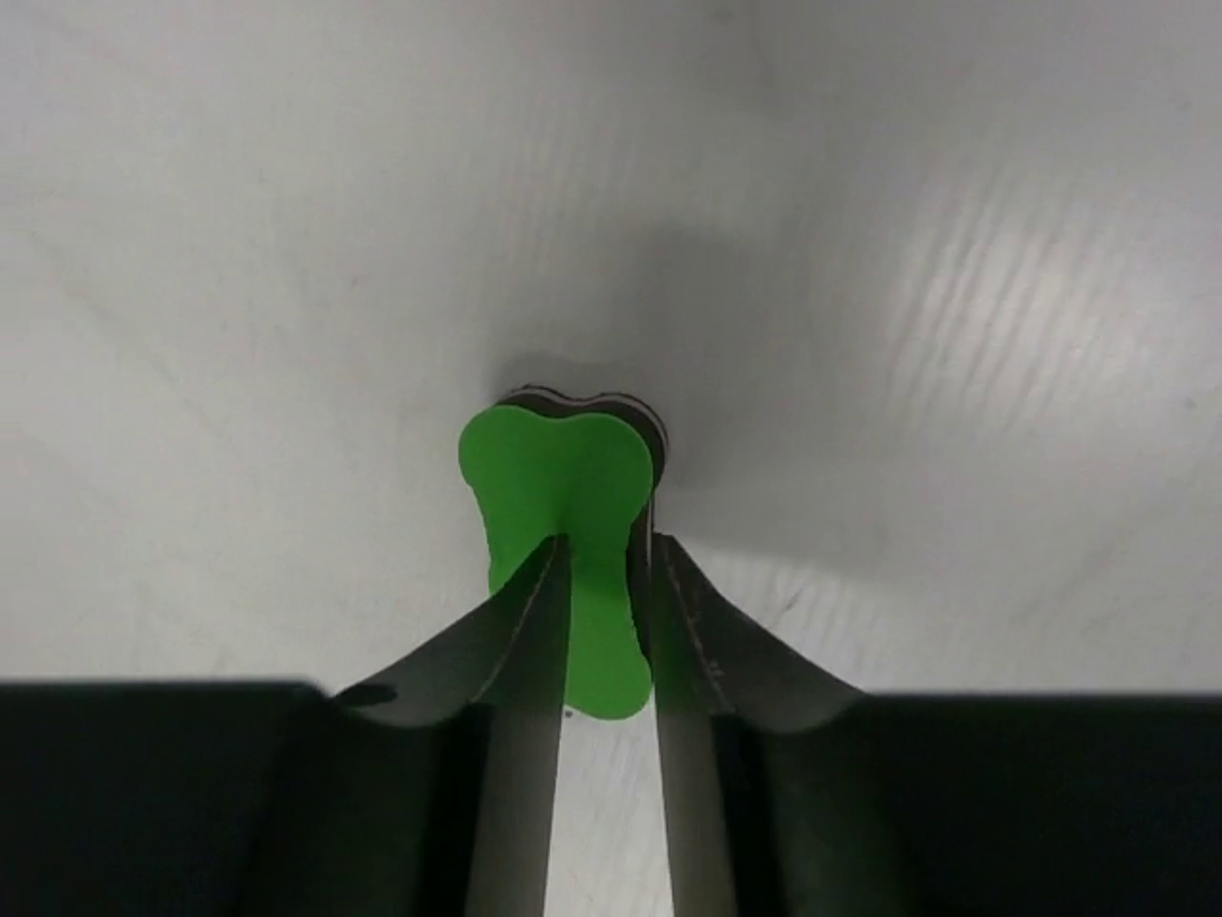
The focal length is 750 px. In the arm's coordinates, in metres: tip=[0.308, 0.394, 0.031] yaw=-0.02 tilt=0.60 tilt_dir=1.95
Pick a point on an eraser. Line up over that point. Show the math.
Eraser: at (564, 478)
Going straight down, the gripper lands at: (621, 532)
Error right in the picture ~ -0.012 m
Error up in the picture ~ 0.011 m
Picture right, in the arm's axes = (cos(yaw), sin(yaw)) = (cos(-0.02), sin(-0.02)) = (1.000, -0.020)
Picture up, in the arm's axes = (-sin(yaw), cos(yaw)) = (0.020, 1.000)
Move = error right * picture right + error up * picture up = -0.012 * (1.000, -0.020) + 0.011 * (0.020, 1.000) = (-0.012, 0.011) m
Goal = tip + move = (0.308, 0.394) + (-0.012, 0.011) = (0.296, 0.405) m
Distance to move = sqrt((-0.012)**2 + 0.011**2) = 0.016 m
Lined up before the move (within 0.02 m)? 0.016 < 0.02, so yes
